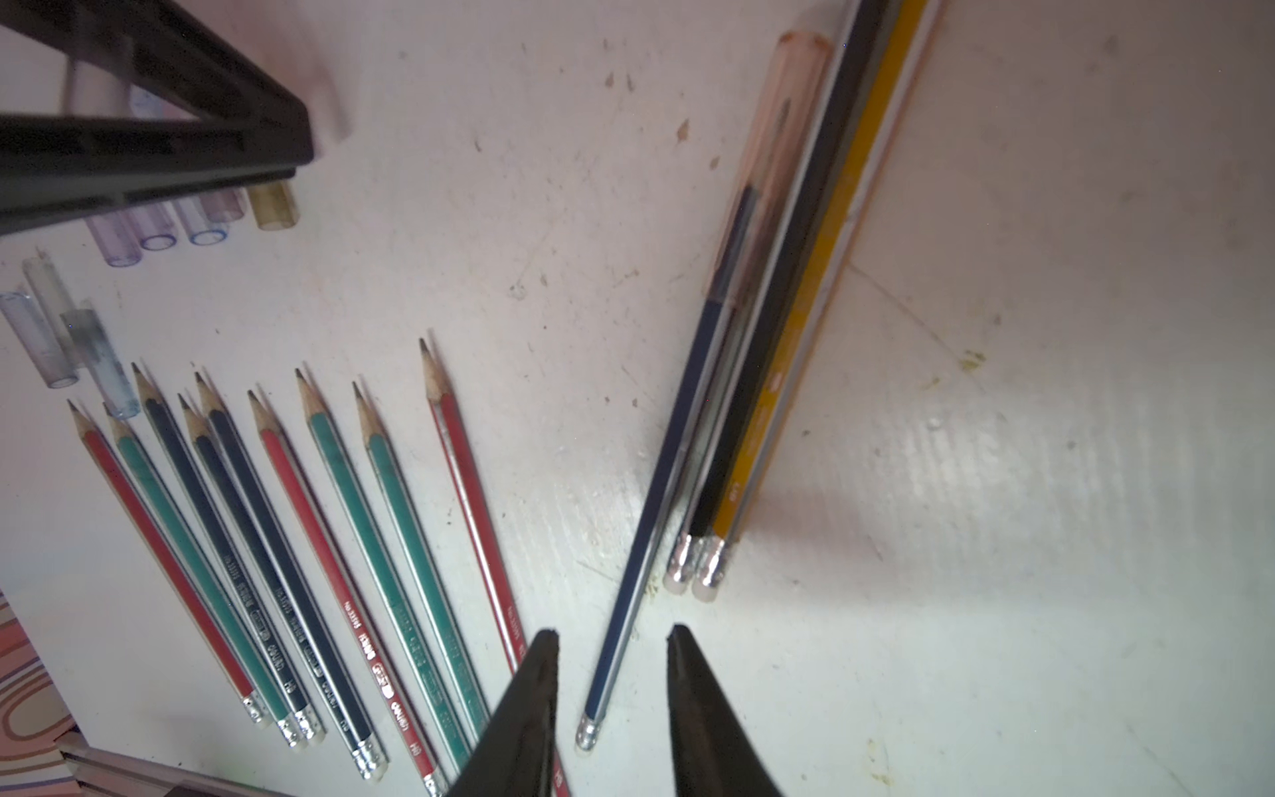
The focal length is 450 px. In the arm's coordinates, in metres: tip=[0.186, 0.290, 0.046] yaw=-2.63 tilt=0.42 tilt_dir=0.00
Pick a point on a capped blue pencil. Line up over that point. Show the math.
Capped blue pencil: at (662, 484)
Where the gripper would land: (664, 559)
Gap right in the picture: about -0.002 m
Gap up in the picture: about 0.022 m
Picture right, in the arm's axes = (cos(yaw), sin(yaw)) = (cos(-2.63), sin(-2.63)) = (-0.872, -0.490)
Picture up, in the arm's axes = (-sin(yaw), cos(yaw)) = (0.490, -0.872)
Move = gap right * picture right + gap up * picture up = -0.002 * (-0.872, -0.490) + 0.022 * (0.490, -0.872) = (0.013, -0.018) m
Goal = tip + move = (0.186, 0.290) + (0.013, -0.018) = (0.199, 0.272) m
Length of the move = sqrt(0.013^2 + (-0.018)^2) = 0.022 m
Lined up already (within 0.02 m)? 0.022 >= 0.02, so no
